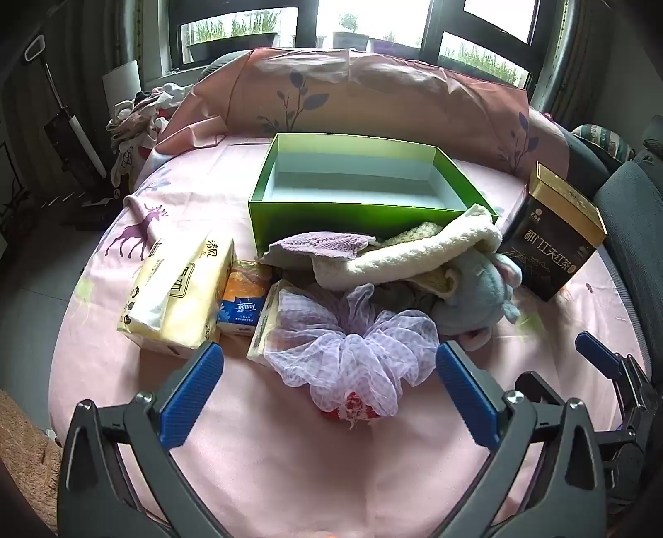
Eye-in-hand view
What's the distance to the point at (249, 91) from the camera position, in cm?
~45.5 centimetres
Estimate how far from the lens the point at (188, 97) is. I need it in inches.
~16.1 inches
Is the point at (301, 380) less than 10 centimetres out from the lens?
Nope
